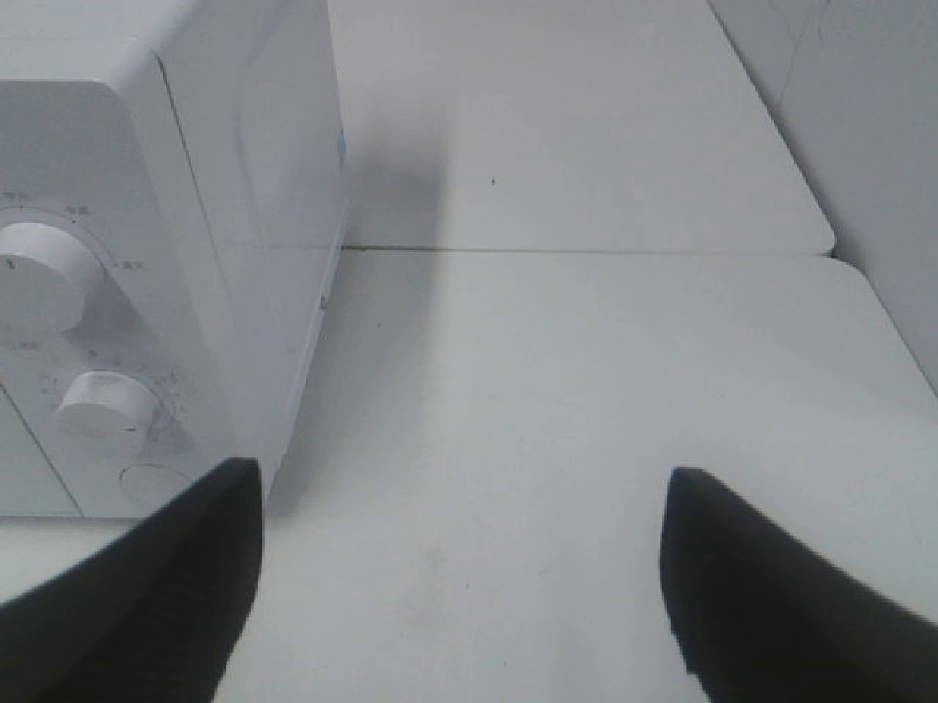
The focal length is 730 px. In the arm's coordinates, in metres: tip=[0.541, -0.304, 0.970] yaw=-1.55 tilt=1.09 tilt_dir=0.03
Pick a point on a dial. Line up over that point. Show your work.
Dial: at (50, 274)
Going straight down, the gripper lands: below the image
Gap right in the image ≈ -0.139 m
Gap up in the image ≈ 0.122 m
Image right, in the arm's axes = (cos(yaw), sin(yaw)) = (cos(-1.55), sin(-1.55)) = (0.021, -1.000)
Image up, in the arm's axes = (-sin(yaw), cos(yaw)) = (1.000, 0.021)
Move = gap right × image right + gap up × image up = -0.139 × (0.021, -1.000) + 0.122 × (1.000, 0.021) = (0.119, 0.142) m
Target = tip + move = (0.541, -0.304) + (0.119, 0.142) = (0.660, -0.162) m
Length of the move = √(0.119² + 0.142²) = 0.185 m
Lined up already (within 0.02 m)? 0.185 ≥ 0.02, so no
